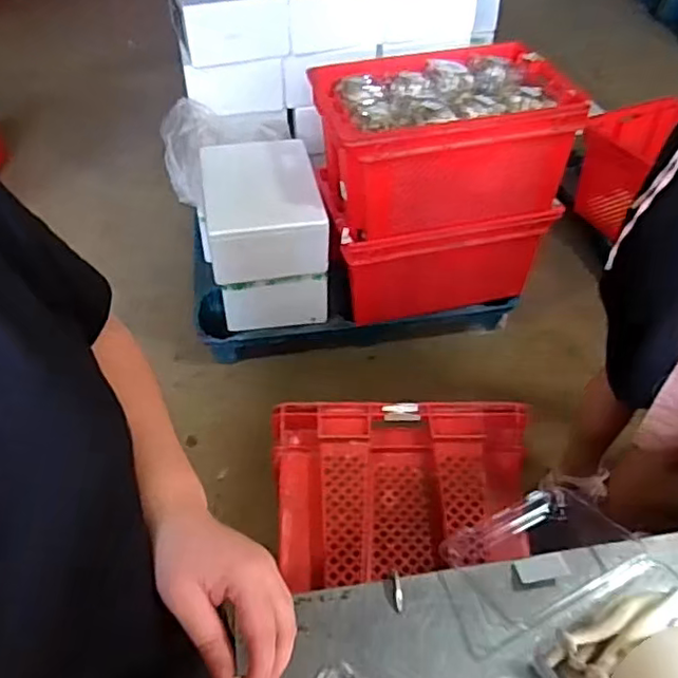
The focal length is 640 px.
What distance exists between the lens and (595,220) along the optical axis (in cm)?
201.0

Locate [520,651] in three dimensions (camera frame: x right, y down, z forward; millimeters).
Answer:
(172, 296, 606)

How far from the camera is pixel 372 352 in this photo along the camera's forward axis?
1824 millimetres

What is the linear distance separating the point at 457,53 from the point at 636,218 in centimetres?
98.1

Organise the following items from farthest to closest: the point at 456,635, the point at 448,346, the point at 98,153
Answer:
the point at 98,153, the point at 448,346, the point at 456,635

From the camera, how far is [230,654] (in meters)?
0.400

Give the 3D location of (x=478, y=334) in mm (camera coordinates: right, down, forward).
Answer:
(408, -14, 1864)

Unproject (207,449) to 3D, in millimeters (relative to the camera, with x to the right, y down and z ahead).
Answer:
(-332, 278, 1614)

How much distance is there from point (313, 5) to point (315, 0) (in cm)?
1.4

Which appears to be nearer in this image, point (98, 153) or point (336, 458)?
point (336, 458)

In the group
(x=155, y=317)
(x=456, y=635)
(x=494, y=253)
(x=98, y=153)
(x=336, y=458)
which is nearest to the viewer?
(x=456, y=635)

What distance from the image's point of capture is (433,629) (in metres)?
0.614

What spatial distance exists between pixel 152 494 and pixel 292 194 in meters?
1.265

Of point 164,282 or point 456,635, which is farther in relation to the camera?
point 164,282

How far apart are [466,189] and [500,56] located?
0.432 metres

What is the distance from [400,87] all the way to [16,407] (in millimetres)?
1432

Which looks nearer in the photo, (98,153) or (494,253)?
(494,253)

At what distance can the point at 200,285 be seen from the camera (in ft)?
5.922

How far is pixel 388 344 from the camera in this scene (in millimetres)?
1829

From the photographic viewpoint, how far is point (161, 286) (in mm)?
2186

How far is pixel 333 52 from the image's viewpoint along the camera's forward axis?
6.030ft

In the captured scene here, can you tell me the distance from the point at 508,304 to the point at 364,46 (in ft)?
2.799

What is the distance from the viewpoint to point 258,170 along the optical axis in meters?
1.677
